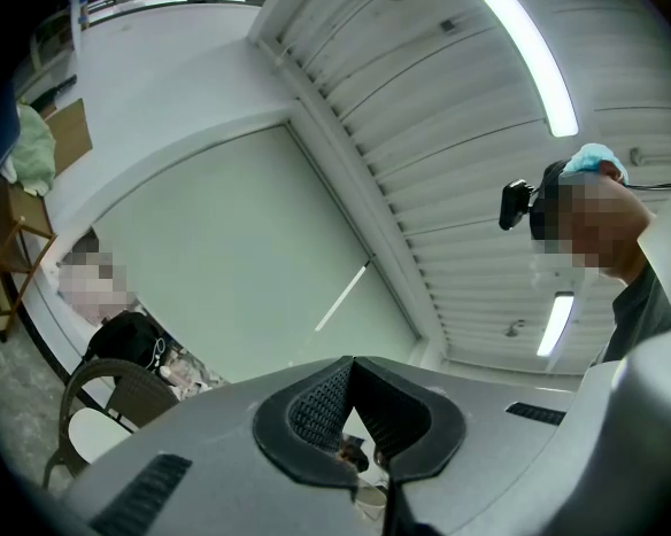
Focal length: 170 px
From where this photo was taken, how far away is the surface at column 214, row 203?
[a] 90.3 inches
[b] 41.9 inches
[b] 41.9 inches
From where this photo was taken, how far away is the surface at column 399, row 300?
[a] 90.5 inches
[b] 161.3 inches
[a] 90.5 inches
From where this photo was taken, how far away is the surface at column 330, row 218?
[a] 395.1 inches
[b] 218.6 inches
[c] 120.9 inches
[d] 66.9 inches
[d] 66.9 inches
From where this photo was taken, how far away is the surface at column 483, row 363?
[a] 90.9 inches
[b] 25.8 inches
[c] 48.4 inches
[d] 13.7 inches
[a] 90.9 inches
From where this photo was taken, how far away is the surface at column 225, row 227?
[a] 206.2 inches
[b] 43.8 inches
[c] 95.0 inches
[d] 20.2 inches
[b] 43.8 inches
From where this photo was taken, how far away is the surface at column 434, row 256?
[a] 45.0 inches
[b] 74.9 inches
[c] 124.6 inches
[b] 74.9 inches
